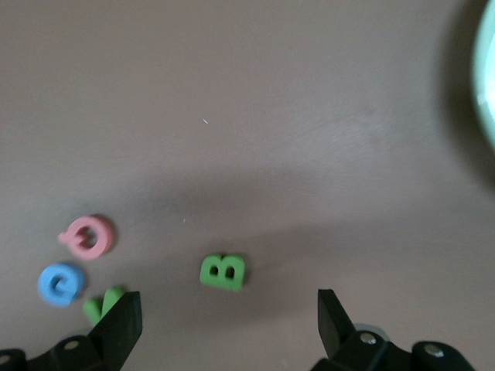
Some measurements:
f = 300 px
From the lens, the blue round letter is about 23.0 centimetres away.
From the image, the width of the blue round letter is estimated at 3.4 centimetres.
